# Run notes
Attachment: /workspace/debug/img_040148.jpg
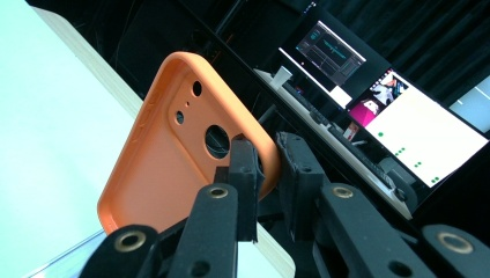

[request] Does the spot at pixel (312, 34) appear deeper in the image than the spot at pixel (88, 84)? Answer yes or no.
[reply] Yes
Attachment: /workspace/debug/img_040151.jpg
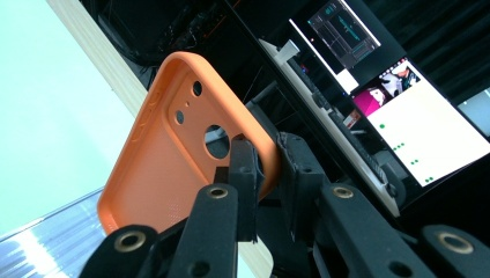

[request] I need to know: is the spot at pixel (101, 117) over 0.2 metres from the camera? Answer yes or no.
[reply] Yes
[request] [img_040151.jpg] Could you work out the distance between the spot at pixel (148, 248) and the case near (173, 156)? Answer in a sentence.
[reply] Measured in 3D, the distance from the spot at pixel (148, 248) to the case near (173, 156) is 0.11 metres.
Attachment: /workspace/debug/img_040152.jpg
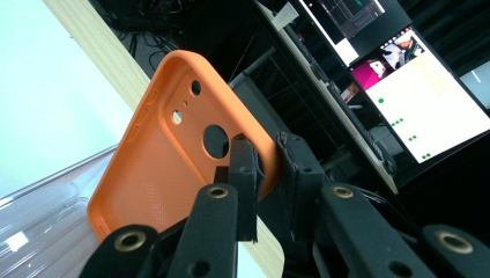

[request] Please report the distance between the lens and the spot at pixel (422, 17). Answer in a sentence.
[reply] The spot at pixel (422, 17) lies at roughly 1.53 metres from the camera.
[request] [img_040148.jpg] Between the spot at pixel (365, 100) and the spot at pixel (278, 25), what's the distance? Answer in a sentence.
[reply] The real-world distance between the spot at pixel (365, 100) and the spot at pixel (278, 25) is approximately 0.72 metres.
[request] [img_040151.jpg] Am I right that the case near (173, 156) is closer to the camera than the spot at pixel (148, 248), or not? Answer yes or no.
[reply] No
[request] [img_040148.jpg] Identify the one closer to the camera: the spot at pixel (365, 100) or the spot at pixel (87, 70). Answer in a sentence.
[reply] In the depth comparison of the spot at pixel (365, 100) and the spot at pixel (87, 70), the closer one is the spot at pixel (87, 70).
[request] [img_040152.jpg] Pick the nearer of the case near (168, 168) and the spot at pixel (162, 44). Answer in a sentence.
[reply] Weighing the case near (168, 168) against the spot at pixel (162, 44) for camera distance, the nearer is the case near (168, 168).
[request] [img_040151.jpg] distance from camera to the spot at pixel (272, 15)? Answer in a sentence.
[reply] The depth of the spot at pixel (272, 15) is 1.51 metres.
